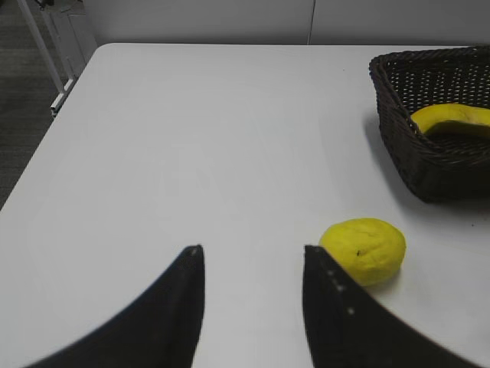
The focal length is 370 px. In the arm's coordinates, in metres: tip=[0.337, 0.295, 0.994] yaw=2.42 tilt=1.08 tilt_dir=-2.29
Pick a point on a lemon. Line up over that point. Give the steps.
Lemon: pixel (364, 250)
Where the gripper would land: below the image
Gap right in the image ≈ 0.109 m
Gap up in the image ≈ 0.128 m
Image right, in the arm's axes = (cos(yaw), sin(yaw)) = (cos(2.42), sin(2.42)) = (-0.751, 0.661)
Image up, in the arm's axes = (-sin(yaw), cos(yaw)) = (-0.661, -0.751)
Move = gap right × image right + gap up × image up = 0.109 × (-0.751, 0.661) + 0.128 × (-0.661, -0.751) = (-0.166, -0.024) m
Target = tip + move = (0.337, 0.295) + (-0.166, -0.024) = (0.171, 0.271) m
Length of the move = √((-0.166)² + (-0.024)²) = 0.168 m
Lined up to begin with (within 0.02 m)? 0.168 ≥ 0.02, so no
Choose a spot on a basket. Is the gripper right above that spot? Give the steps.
Basket: pixel (421, 153)
Where the gripper would land: below the image
Gap right in the image ≈ 0.178 m
Gap up in the image ≈ 0.222 m
Image right, in the arm's axes = (cos(yaw), sin(yaw)) = (cos(2.42), sin(2.42)) = (-0.751, 0.661)
Image up, in the arm's axes = (-sin(yaw), cos(yaw)) = (-0.661, -0.751)
Move = gap right × image right + gap up × image up = 0.178 × (-0.751, 0.661) + 0.222 × (-0.661, -0.751) = (-0.280, -0.049) m
Target = tip + move = (0.337, 0.295) + (-0.280, -0.049) = (0.057, 0.246) m
Length of the move = √((-0.280)² + (-0.049)²) = 0.284 m
Lined up (within 0.02 m)? 0.284 ≥ 0.02, so no
